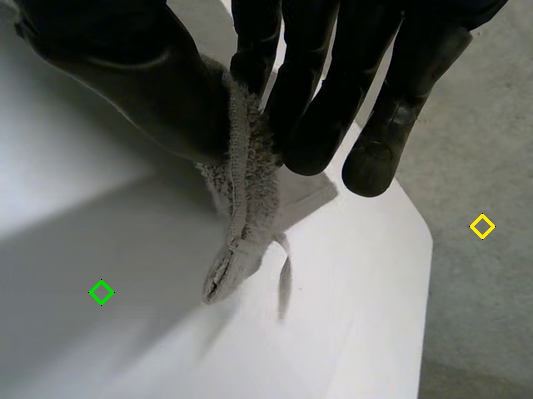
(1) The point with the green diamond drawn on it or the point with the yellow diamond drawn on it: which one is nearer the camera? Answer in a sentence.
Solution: Of the point with the green diamond drawn on it and the point with the yellow diamond drawn on it, the one in front from the camera's view is the point with the green diamond drawn on it.
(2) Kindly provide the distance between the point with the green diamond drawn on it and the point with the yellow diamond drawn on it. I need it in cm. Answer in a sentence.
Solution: Straight-line distance, the point with the green diamond drawn on it to the point with the yellow diamond drawn on it: 71.9 centimetres.
